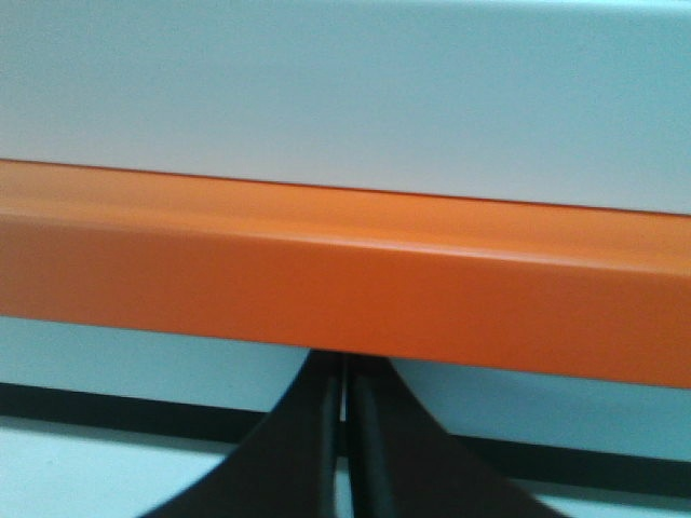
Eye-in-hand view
> What's the depth of the spot at (322,271) in this frame? Tell me briefly.
About 8.3 cm from the camera.
> how far is the spot at (233,358) from the spot at (281,489) in real life
Tell me briefly.
The distance is about 8.2 cm.
> How far does the camera sit from the spot at (305,477)? Tell me briefly.
6.6 cm.
> Tell me how far into the scene the spot at (233,358) sits, measured from the camera. Tell me briefly.
I'd estimate 14.2 cm.
> How far off is the spot at (580,105) from whoever took this picture? Tell me briefly.
The depth is 8.3 cm.
> Could you estimate how far the spot at (653,330) is from the camera? Tell me briefly.
It's about 7.8 cm away.
